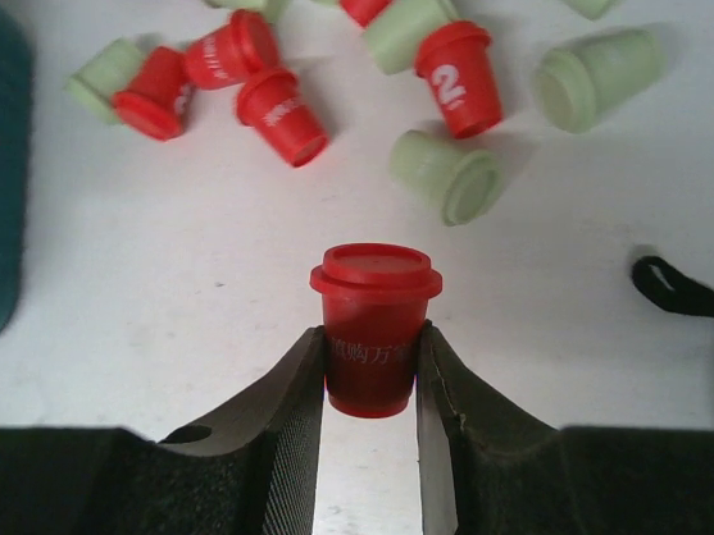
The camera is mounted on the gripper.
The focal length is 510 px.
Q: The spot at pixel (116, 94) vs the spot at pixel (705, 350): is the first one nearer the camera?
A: No
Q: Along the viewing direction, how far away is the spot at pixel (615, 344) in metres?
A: 0.209
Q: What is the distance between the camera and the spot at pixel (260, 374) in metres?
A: 0.253
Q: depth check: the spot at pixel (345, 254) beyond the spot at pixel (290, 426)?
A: Yes
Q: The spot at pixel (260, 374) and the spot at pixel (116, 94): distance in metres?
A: 0.163
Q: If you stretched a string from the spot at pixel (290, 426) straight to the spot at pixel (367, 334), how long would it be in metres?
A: 0.054
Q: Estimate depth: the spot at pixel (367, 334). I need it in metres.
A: 0.131
